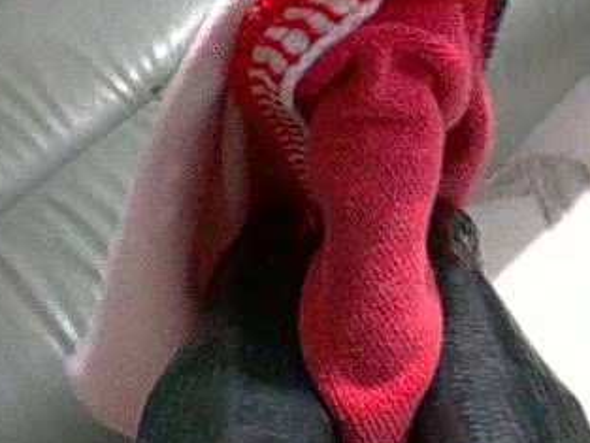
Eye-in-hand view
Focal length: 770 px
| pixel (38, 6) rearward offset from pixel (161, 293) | 725 millimeters |
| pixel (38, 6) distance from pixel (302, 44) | 827 millimeters |
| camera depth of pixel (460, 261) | 74 millimeters |
